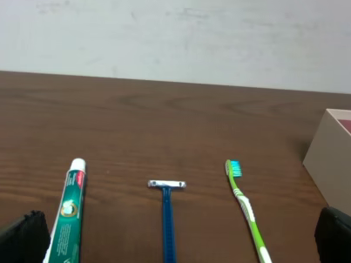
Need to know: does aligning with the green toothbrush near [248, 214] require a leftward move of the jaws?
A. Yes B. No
B
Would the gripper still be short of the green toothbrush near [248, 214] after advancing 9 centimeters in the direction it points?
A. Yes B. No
A
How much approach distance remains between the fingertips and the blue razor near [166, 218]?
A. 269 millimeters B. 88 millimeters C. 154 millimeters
C
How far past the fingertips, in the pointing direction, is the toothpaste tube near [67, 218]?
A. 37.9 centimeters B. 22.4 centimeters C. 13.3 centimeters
C
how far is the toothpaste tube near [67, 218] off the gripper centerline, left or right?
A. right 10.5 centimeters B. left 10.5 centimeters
B
